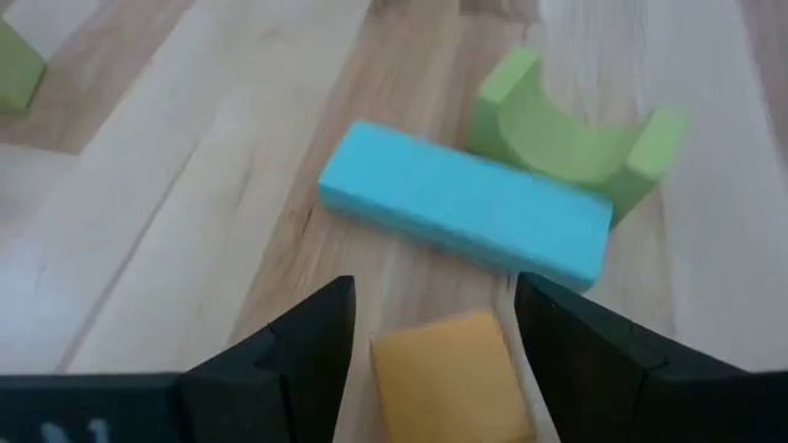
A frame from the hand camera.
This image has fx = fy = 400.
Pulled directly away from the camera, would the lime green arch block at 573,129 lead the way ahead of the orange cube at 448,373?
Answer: yes
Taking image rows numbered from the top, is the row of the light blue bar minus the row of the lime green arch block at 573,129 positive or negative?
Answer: positive
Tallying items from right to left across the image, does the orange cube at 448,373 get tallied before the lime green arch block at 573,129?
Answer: no
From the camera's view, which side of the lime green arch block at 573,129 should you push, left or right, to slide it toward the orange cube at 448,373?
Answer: right
